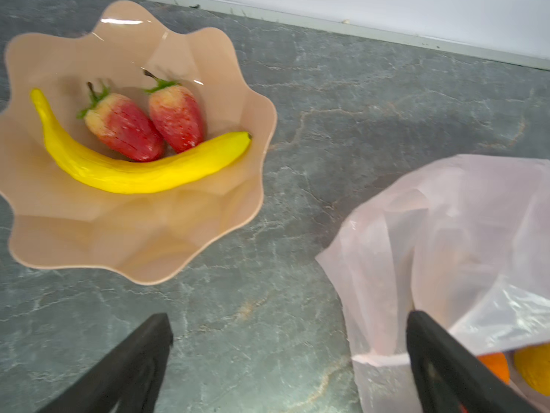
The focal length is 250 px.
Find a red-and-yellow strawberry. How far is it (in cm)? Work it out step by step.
Pixel: (115, 119)
Opposite edges: (106, 144), (135, 104)
Span in pixels = √((135 - 106)² + (144 - 104)²) = 49 px
True span ≈ 4.7 cm
Depth = focal length × true span / span in pixels = 250 × 4.7 / 49 = 24.0 cm
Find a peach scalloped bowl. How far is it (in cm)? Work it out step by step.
Pixel: (140, 236)
Opposite edges: (65, 37), (187, 262)
Span in pixels = √((187 - 65)² + (262 - 37)²) = 256 px
True span ≈ 23.7 cm
Depth = focal length × true span / span in pixels = 250 × 23.7 / 256 = 23.1 cm
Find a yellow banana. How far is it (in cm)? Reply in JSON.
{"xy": [113, 175], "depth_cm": 24.1}
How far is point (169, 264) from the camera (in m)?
0.21
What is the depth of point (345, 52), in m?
0.38
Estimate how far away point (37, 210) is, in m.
0.22
